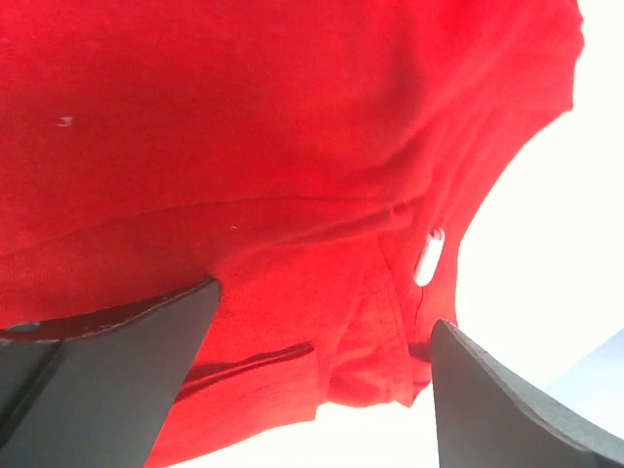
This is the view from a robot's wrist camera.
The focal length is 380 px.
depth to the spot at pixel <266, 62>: 12 cm
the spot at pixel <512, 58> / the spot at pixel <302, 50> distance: 10 cm
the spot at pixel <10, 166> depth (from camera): 11 cm
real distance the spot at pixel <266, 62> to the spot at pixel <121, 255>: 8 cm
